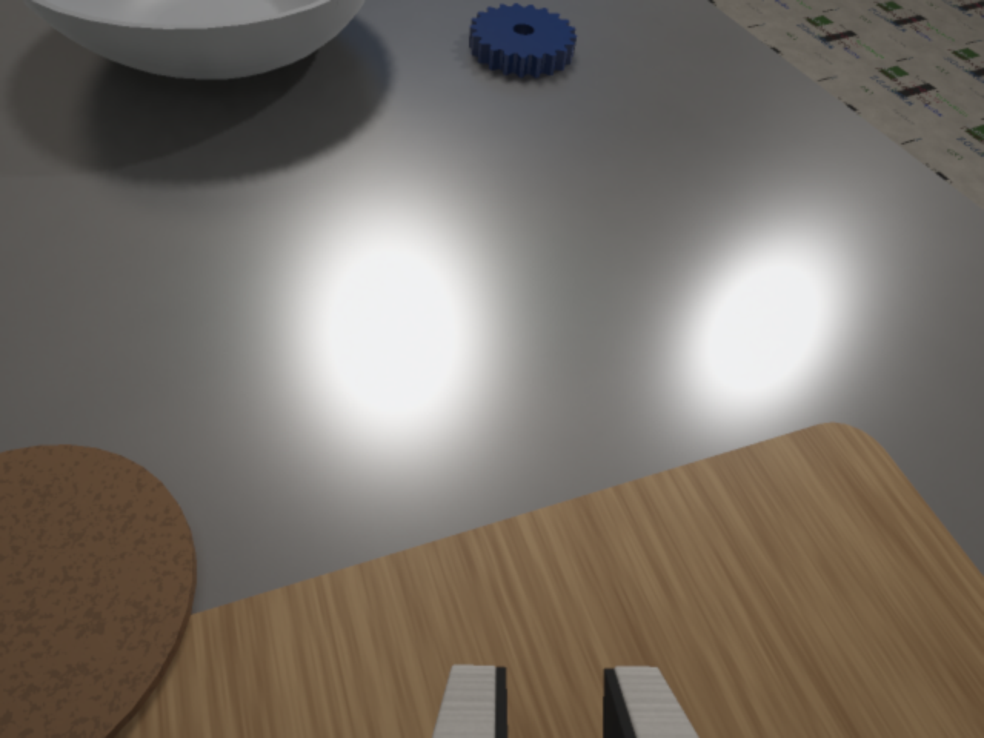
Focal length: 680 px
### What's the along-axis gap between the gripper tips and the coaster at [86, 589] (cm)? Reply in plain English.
The coaster at [86, 589] lies ahead of the gripper tips, along the gripper axis, by 5.7 centimetres.

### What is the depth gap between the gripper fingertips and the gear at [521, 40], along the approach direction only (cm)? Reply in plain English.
Measured along the approach axis, the fingertips are short of the gear at [521, 40] by 24.7 centimetres.

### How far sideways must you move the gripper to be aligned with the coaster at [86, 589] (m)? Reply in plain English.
To be in line with the coaster at [86, 589], the fingertips should slide 0.117 metres to the left.

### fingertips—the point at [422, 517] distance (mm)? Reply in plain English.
Measured at the fingertips, my distance to the point at [422, 517] is 89 millimetres.

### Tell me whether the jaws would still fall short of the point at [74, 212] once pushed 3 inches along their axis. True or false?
True.

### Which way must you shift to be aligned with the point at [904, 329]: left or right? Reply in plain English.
The lateral correction needed for the point at [904, 329] is to the right.

